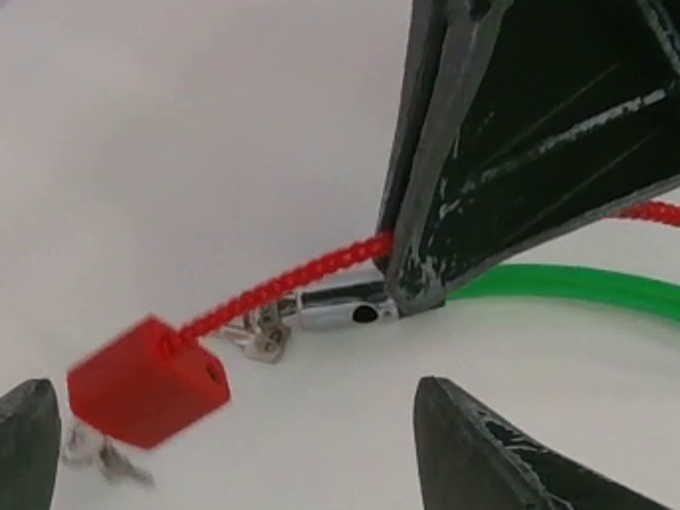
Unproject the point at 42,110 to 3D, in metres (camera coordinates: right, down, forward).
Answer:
(-0.178, -0.087, 0.497)

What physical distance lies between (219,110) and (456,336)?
201 millimetres

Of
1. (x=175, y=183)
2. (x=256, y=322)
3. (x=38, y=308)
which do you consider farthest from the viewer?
(x=175, y=183)

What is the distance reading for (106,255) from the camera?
1.338ft

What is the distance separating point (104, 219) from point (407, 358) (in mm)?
179

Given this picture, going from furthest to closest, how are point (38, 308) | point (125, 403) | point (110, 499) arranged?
point (38, 308)
point (110, 499)
point (125, 403)

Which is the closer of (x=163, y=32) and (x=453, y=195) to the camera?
(x=453, y=195)

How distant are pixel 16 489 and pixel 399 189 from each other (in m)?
0.12

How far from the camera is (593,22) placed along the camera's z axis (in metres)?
0.17

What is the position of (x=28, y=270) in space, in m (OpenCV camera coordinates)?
(-0.155, 0.008, 0.410)

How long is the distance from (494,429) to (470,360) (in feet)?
0.72

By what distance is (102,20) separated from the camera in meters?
0.55

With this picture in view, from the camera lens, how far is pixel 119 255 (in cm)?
40.6

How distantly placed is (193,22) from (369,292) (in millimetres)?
261

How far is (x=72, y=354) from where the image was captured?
0.37m

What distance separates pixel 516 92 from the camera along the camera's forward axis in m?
0.18

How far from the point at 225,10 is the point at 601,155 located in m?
0.38

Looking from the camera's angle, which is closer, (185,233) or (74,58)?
(185,233)

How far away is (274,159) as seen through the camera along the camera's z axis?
43.1 cm

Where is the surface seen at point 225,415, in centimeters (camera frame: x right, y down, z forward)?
(-4.7, 6.5, 33.7)

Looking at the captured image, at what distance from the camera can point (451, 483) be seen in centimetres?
12.3

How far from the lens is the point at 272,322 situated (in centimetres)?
35.9

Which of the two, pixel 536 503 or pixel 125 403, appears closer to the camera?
pixel 536 503
